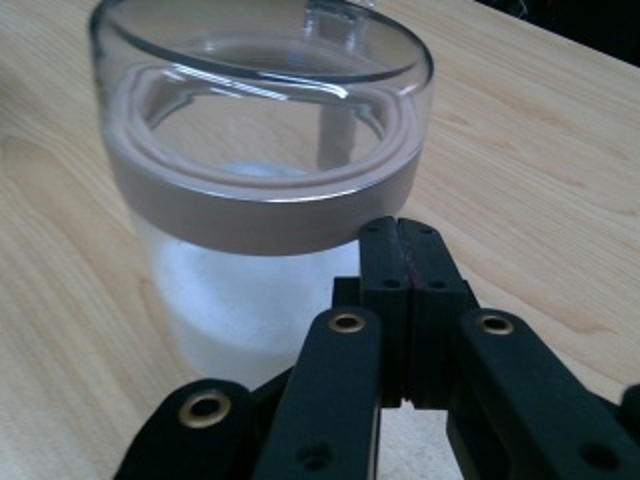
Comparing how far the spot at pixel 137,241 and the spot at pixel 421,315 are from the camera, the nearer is the spot at pixel 421,315.
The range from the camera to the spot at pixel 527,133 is 29 cm.
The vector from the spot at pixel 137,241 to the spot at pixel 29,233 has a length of 4 cm.
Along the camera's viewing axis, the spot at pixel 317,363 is 6 cm out.
